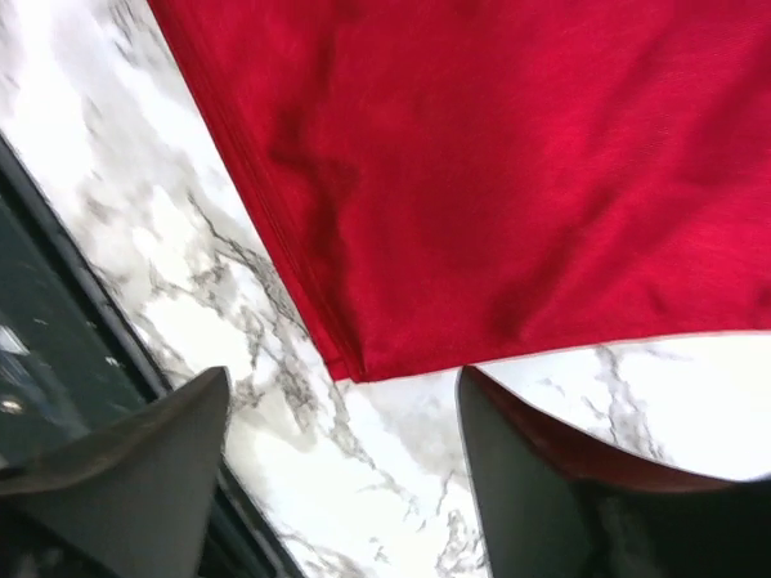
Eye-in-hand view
Please report the distance between the fingertips and the red fabric @ 478,180.
Options: 18 mm | 77 mm | 47 mm | 29 mm
Answer: 77 mm
